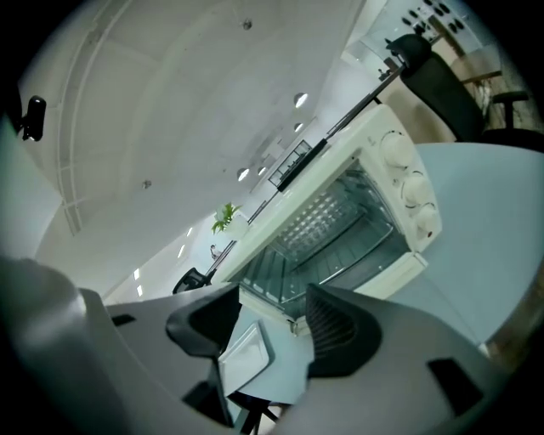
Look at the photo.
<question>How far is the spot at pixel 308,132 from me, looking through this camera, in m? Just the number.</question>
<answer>5.893</answer>
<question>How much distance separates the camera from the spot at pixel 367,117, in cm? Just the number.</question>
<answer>10.8</answer>
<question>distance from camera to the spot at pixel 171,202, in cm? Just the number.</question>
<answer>294.8</answer>
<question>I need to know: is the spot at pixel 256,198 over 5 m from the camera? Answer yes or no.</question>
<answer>yes</answer>
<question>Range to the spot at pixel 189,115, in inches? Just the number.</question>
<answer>82.5</answer>
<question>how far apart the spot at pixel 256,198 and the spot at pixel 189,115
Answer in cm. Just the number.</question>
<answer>513.7</answer>
